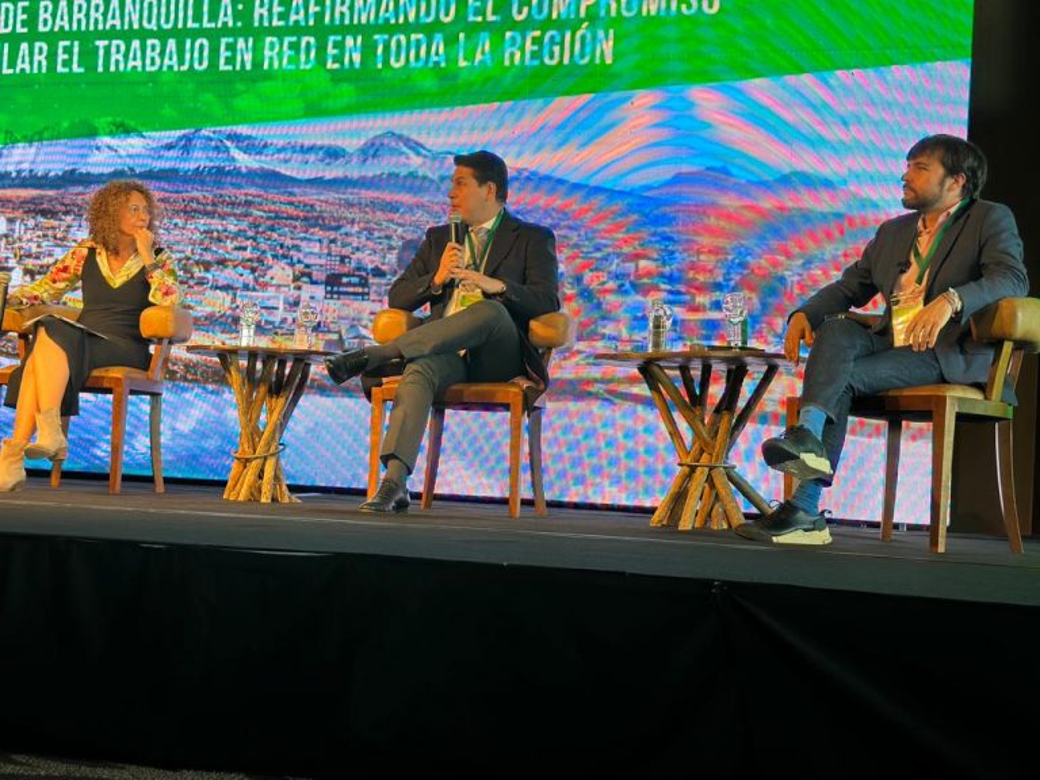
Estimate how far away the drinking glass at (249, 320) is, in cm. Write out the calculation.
Edges: (250, 300), (247, 346)
True size ≈ 17.0 cm
Size in the image = √((250 − 247)² + (346 − 300)²) = 46 px
Focal length ≈ 1320 px
Depth = focal length × true size ÷ size in the image = 1320 × 17.0 ÷ 46 = 487.8 cm
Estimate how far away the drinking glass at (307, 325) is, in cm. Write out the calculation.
Edges: (309, 302), (302, 348)
True size ≈ 16.7 cm
Size in the image = √((309 − 302)² + (348 − 302)²) = 47 px
Depth = focal length × true size ÷ size in the image = 1320 × 16.7 ÷ 47 = 469.0 cm
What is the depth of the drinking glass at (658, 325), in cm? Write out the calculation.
Edges: (660, 299), (659, 351)
True size ≈ 17.4 cm
Size in the image = √((660 − 659)² + (351 − 299)²) = 52 px
Depth = focal length × true size ÷ size in the image = 1320 × 17.4 ÷ 52 = 441.7 cm
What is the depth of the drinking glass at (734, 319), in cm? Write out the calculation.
Edges: (733, 292), (738, 347)
True size ≈ 18.1 cm
Size in the image = √((738 − 733)² + (347 − 292)²) = 55 px
Depth = focal length × true size ÷ size in the image = 1320 × 18.1 ÷ 55 = 434.4 cm
